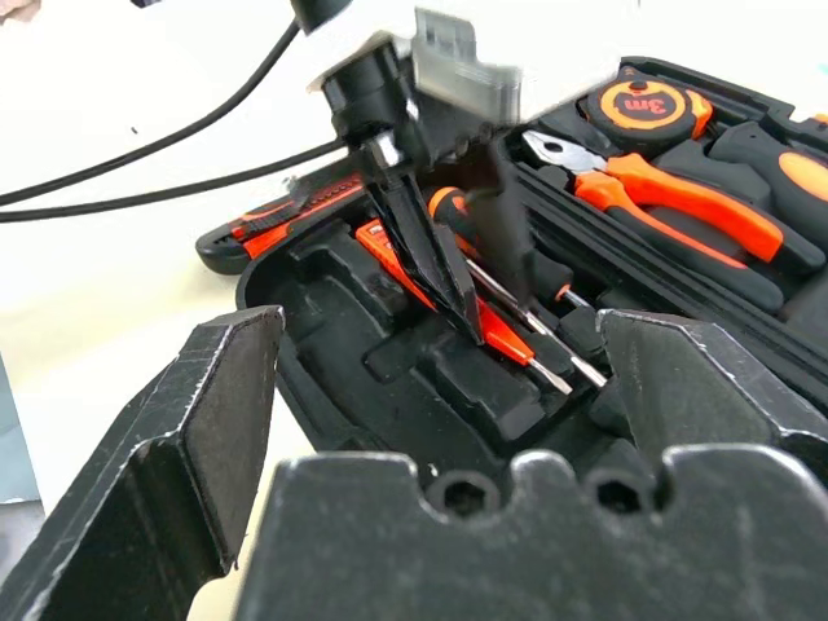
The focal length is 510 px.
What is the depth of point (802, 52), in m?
0.314
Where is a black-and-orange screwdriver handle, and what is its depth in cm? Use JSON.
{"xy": [763, 236], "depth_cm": 21.7}
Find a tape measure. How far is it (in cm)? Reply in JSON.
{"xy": [642, 113], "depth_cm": 27.7}
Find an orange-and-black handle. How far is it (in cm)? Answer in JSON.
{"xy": [602, 190], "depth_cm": 23.9}
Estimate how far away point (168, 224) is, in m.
0.297
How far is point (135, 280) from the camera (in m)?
0.273
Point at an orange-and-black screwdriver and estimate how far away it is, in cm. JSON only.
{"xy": [498, 335], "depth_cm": 20.2}
